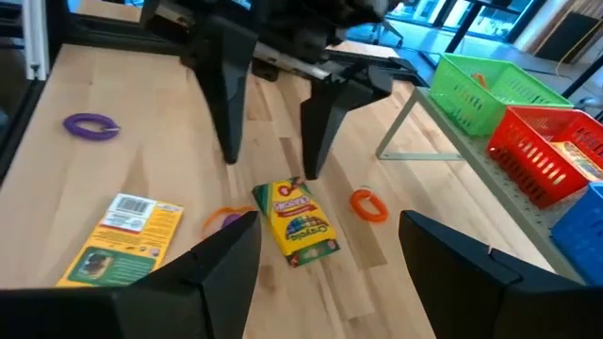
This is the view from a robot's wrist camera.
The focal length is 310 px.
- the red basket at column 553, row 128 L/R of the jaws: Right
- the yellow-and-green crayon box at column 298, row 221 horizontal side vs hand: Left
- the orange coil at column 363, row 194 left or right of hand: Right
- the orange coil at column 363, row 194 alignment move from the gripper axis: 6.7 centimeters to the right; 13.5 centimeters down
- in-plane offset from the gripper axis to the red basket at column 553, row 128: 29.5 centimeters to the right; 3.2 centimeters down
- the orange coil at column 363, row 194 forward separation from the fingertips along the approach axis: 30.1 centimeters
